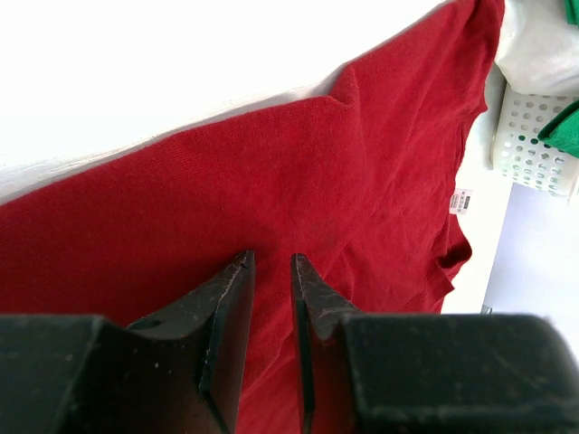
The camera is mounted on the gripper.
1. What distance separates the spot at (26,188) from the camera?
about 0.086 m
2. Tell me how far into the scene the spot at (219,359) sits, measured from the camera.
about 0.088 m
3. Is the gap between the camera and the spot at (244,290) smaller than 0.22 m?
yes
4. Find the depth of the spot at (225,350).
about 0.097 m
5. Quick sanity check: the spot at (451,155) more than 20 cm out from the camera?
yes
